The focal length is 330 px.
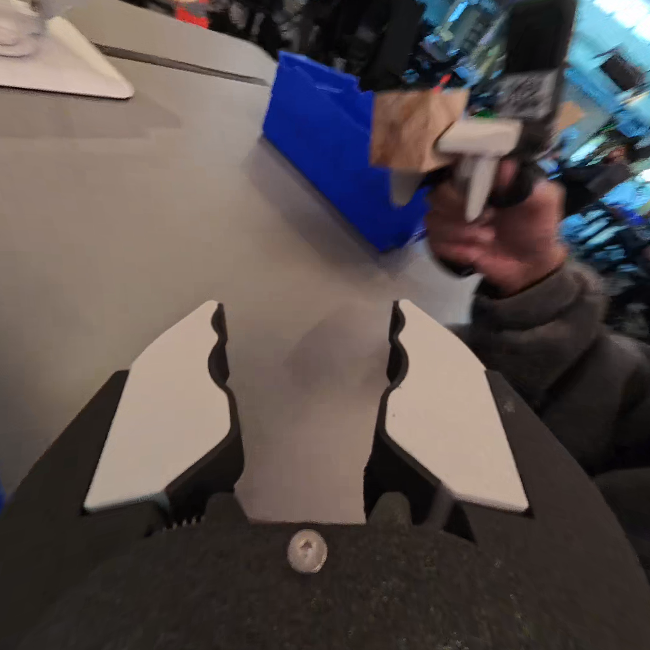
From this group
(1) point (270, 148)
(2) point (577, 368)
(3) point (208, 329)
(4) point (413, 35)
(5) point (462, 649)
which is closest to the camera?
(5) point (462, 649)

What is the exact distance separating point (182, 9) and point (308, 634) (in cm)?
219.0

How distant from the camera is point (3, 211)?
0.213 meters

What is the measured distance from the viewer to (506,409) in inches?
3.13

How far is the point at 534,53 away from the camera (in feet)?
0.818

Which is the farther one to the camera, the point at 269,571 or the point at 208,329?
the point at 208,329

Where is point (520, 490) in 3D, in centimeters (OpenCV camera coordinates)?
(3.6, 3.1, 6.2)

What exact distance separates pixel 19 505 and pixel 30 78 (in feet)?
1.382

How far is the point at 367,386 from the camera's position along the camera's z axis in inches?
11.68

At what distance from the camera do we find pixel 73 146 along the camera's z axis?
11.04 inches

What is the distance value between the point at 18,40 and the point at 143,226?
9.88 inches

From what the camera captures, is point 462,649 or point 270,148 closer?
point 462,649

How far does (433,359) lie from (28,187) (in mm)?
310

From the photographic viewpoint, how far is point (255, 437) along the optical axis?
0.215m

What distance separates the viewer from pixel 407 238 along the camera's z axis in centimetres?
43.2

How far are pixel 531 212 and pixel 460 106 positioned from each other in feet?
0.395

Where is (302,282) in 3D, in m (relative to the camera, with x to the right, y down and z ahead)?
(-0.024, -0.044, 0.337)

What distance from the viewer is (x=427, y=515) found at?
68 millimetres

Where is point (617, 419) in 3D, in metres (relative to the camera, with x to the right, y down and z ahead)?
(0.301, 0.099, 0.351)

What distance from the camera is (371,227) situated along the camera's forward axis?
454mm

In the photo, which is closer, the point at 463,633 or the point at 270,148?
the point at 463,633

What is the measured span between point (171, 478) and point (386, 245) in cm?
43.0

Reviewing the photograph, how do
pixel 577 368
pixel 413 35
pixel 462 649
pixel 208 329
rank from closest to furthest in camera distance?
pixel 462 649
pixel 208 329
pixel 577 368
pixel 413 35
